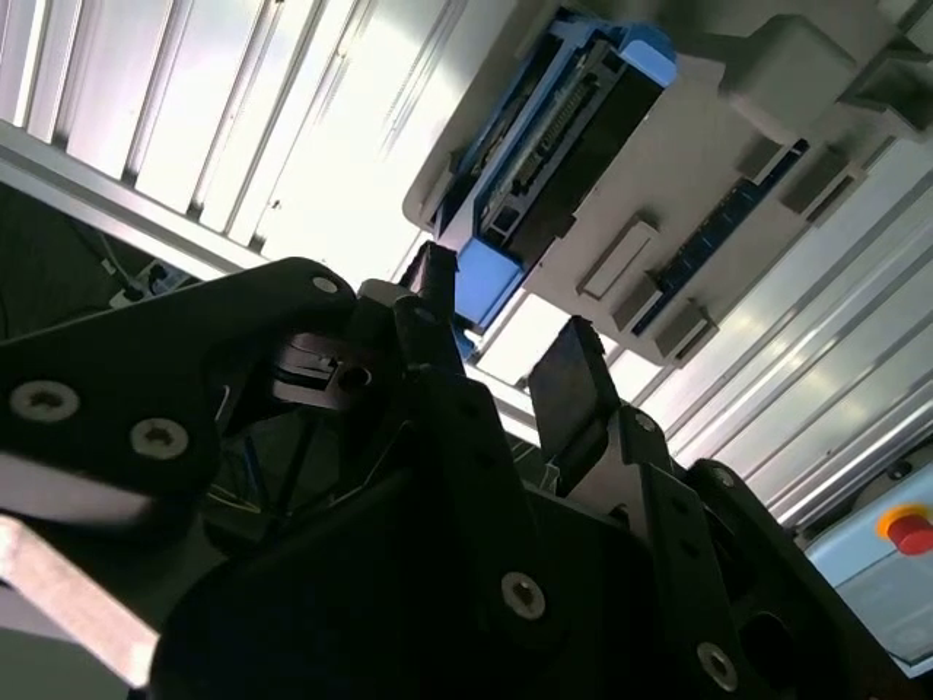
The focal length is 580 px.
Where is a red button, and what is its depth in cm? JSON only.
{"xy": [911, 531], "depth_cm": 40.1}
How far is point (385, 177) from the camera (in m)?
0.336
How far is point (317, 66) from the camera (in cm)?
30.5
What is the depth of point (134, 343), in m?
0.077
